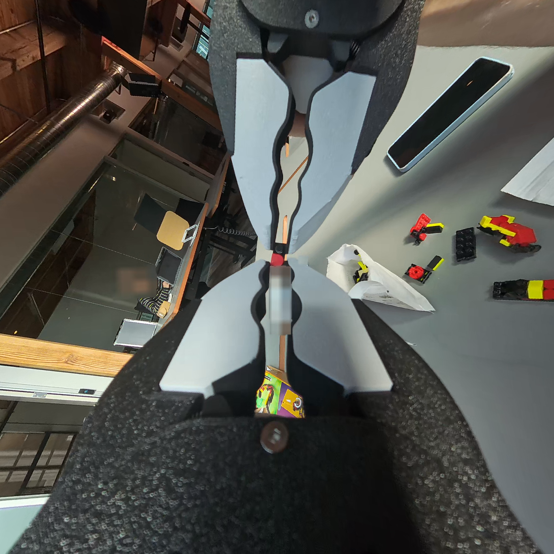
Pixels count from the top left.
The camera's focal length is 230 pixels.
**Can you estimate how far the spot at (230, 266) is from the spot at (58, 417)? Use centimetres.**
~433.9 cm.

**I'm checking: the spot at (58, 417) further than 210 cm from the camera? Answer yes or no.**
Yes.

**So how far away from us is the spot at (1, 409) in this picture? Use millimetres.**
~3779 mm.

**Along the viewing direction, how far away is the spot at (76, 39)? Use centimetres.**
~367.7 cm.

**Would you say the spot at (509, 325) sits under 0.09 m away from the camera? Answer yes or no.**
No.

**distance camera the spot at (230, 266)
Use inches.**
~137.2 in.

